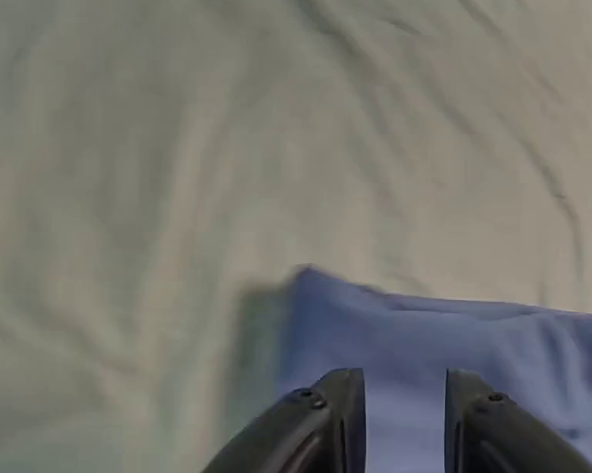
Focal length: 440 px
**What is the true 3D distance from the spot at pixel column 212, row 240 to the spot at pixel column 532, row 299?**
7.6 inches

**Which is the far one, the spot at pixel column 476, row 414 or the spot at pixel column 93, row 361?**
The spot at pixel column 93, row 361

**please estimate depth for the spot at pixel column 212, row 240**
7.8 inches

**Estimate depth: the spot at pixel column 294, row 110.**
9.1 inches

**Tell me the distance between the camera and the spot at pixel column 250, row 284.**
7.8 inches

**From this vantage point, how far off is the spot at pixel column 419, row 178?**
9.7 inches

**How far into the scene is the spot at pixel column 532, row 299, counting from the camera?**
9.7 inches

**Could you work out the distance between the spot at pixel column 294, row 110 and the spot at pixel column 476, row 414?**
7.4 inches

